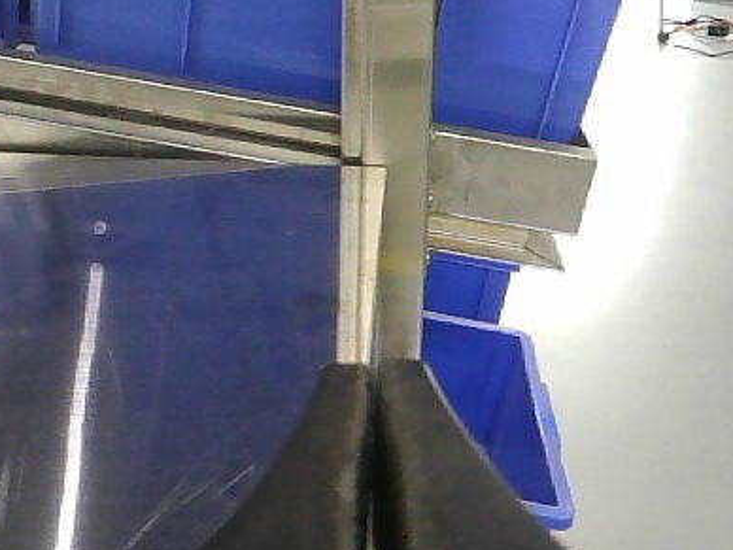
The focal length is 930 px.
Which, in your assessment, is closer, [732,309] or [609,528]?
[609,528]

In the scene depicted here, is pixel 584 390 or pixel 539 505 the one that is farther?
pixel 584 390

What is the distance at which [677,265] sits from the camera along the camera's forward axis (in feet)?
7.42

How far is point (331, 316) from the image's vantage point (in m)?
0.48

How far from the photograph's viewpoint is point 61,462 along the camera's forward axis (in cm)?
37.2

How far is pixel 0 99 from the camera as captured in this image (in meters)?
0.71

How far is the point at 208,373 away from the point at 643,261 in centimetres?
198.4

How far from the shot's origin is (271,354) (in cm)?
44.5

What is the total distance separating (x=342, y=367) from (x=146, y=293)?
390 millimetres

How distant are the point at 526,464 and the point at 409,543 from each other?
1.07 m

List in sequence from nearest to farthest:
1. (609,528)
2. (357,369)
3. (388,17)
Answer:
(357,369)
(388,17)
(609,528)

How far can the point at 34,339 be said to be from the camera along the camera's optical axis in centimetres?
45.1

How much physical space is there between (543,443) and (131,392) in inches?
29.55

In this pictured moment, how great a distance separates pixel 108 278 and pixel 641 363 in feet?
5.07

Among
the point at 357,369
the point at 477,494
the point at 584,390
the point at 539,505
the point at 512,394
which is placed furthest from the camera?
the point at 584,390

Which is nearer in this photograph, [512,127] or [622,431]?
[512,127]

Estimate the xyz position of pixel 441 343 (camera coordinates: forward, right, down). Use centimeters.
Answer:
(124.7, 9.9, 8.9)

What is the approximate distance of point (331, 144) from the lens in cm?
69.9

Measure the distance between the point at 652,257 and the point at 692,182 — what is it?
527mm

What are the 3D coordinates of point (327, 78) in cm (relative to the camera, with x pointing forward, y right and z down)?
(73.3, -3.1, -15.6)

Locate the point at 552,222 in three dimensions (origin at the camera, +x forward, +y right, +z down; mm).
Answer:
(743, 148, -42)

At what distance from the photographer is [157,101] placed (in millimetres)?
705

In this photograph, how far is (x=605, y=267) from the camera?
2.25 metres
